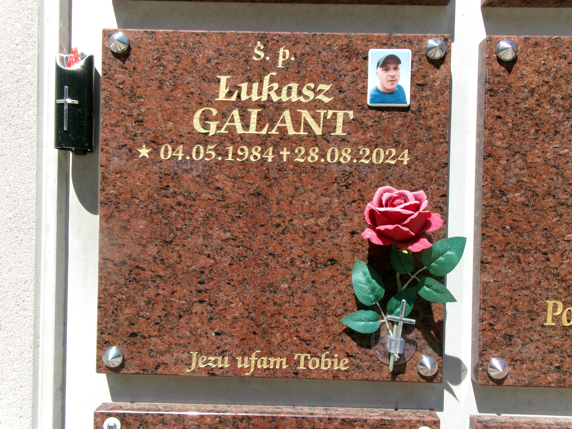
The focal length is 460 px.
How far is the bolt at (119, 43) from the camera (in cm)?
65.8
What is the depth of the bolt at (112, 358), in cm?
66.2
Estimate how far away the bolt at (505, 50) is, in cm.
65.0
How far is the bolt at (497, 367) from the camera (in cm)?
65.3
